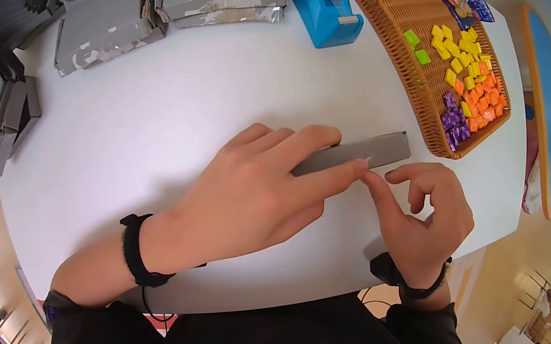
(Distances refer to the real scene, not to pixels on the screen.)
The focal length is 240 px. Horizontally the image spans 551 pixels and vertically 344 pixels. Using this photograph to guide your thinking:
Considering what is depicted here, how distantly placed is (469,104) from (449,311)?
34.8cm

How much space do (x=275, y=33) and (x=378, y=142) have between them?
0.173 metres

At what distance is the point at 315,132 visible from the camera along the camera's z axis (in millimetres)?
165

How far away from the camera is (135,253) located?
17.0 centimetres

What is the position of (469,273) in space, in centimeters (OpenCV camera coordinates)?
(171.7, 82.0, 138.1)

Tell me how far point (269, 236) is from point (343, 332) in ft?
0.703

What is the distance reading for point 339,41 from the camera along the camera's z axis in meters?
0.243

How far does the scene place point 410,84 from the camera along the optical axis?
261 millimetres

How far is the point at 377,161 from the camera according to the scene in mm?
187

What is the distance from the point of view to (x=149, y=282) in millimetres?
181

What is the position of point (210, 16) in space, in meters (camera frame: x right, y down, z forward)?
(-0.071, -0.176, 0.212)

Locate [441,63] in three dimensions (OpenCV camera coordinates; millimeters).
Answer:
(251, -178, 265)

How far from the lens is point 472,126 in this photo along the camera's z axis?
0.272 m

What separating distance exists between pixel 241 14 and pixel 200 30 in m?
0.053

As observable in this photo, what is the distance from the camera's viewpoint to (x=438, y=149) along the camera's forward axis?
0.875ft

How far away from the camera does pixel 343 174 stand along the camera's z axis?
0.156 meters
